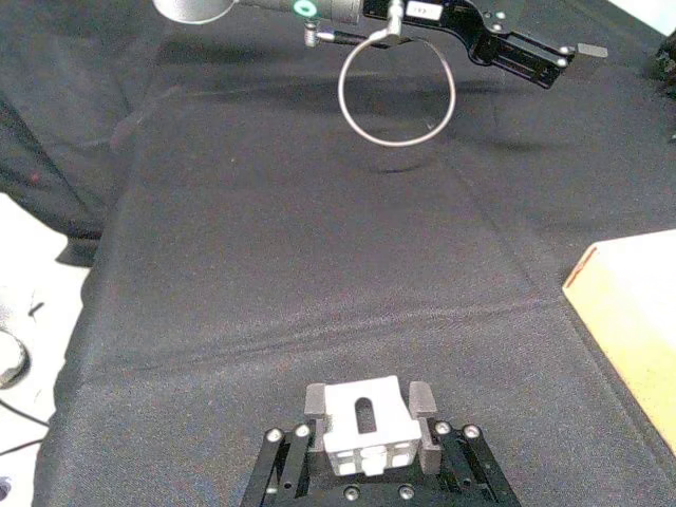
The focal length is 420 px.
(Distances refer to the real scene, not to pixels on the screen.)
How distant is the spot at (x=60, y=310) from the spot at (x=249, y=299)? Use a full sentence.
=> As the crow flies, the spot at (x=249, y=299) to the spot at (x=60, y=310) is 1064mm.
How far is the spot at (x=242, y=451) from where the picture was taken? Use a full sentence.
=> The spot at (x=242, y=451) is at a depth of 185mm.
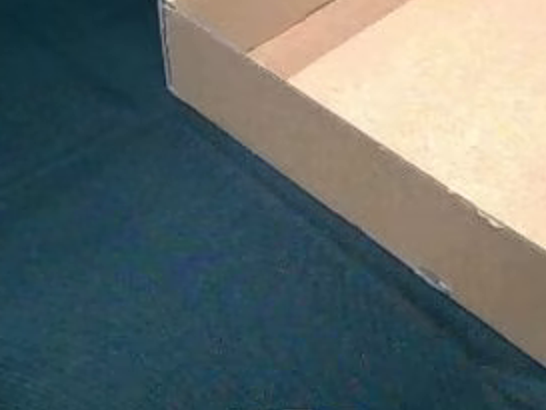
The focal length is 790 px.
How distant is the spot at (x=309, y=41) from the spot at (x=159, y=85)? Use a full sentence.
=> As the crow flies, the spot at (x=159, y=85) to the spot at (x=309, y=41) is 61mm.
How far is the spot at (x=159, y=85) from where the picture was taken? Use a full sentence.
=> The spot at (x=159, y=85) is at a depth of 286mm.
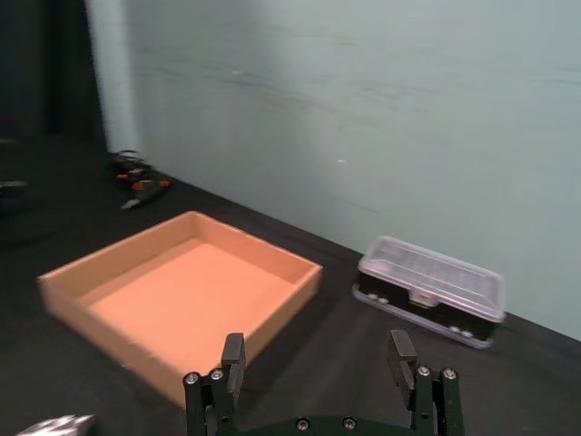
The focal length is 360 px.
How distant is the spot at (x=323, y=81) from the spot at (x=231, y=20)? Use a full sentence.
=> As the crow flies, the spot at (x=231, y=20) to the spot at (x=323, y=81) is 284mm.
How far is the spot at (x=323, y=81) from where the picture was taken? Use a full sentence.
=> The spot at (x=323, y=81) is at a depth of 756mm.
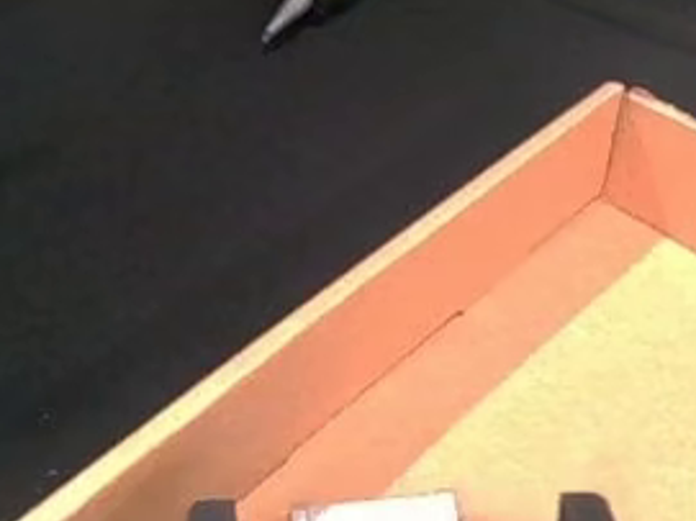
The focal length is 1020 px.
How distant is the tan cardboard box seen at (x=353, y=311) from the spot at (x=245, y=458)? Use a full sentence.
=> As the crow flies, the spot at (x=245, y=458) to the tan cardboard box seen at (x=353, y=311) is 40mm.
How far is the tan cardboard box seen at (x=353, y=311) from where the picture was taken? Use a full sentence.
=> The tan cardboard box seen at (x=353, y=311) is at a depth of 229mm.
